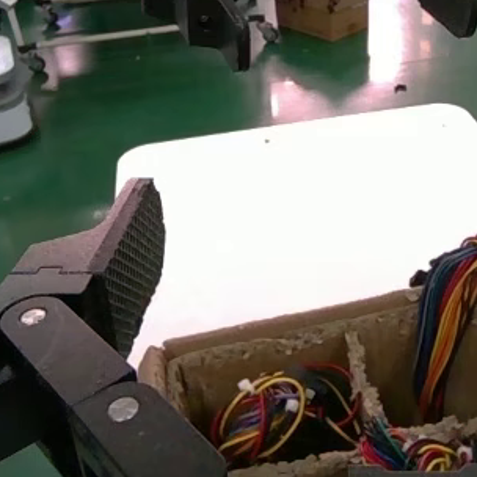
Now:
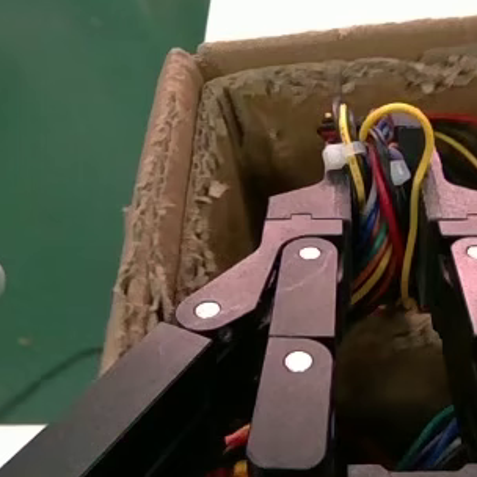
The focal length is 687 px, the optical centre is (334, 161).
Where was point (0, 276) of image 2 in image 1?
out of view
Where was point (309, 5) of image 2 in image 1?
[193, 269]
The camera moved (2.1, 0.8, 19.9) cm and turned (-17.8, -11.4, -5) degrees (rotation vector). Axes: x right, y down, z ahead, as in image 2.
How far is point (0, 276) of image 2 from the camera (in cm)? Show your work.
Same point in image 1: out of view, so can't triangulate
Estimated depth ~ 141.7 cm
